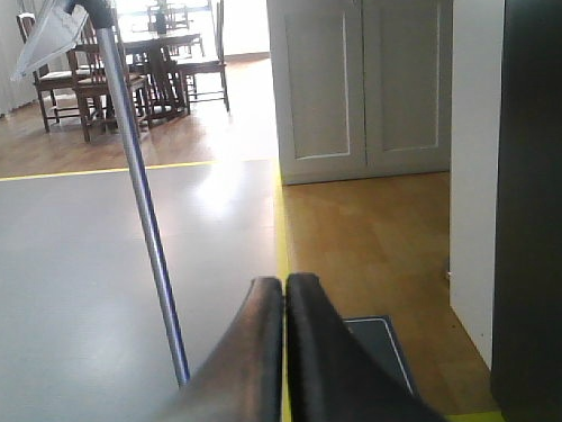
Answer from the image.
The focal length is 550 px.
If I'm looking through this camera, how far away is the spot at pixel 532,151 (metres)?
1.0 m
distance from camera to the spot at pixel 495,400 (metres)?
1.4 m
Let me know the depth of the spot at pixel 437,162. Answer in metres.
3.0 m
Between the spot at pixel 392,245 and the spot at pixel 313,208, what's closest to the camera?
The spot at pixel 392,245
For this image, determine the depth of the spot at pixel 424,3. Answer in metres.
2.7 m
